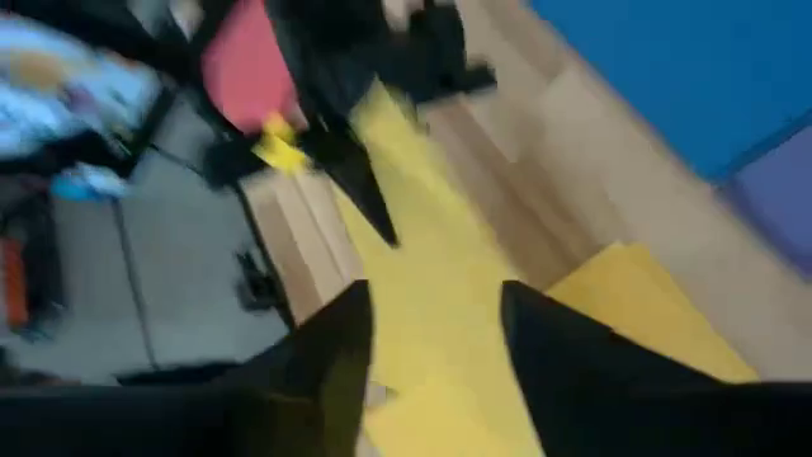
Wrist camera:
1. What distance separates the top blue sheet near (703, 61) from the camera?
approx. 29.4 cm
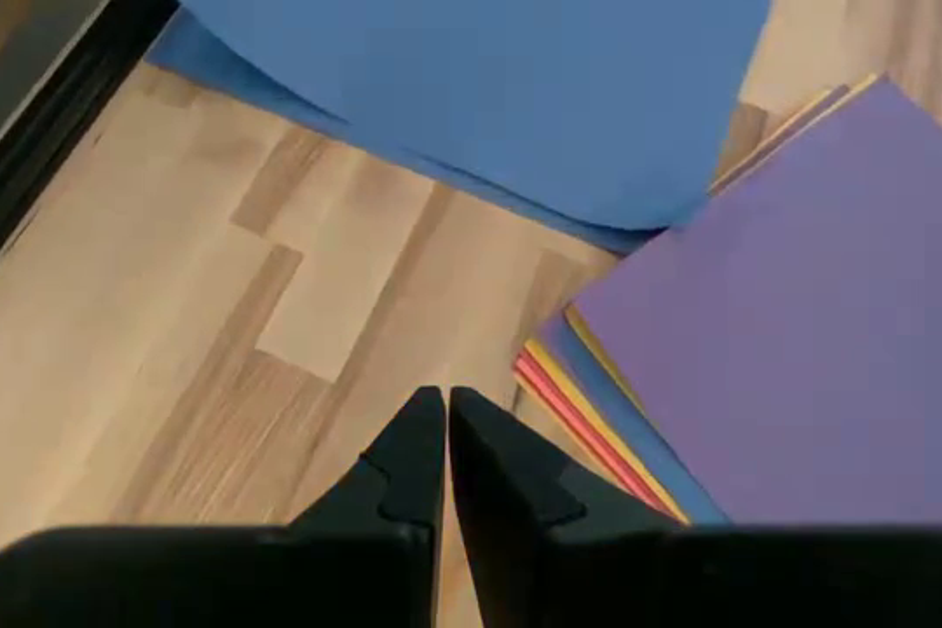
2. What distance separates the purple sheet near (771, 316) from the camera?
approx. 28.2 cm
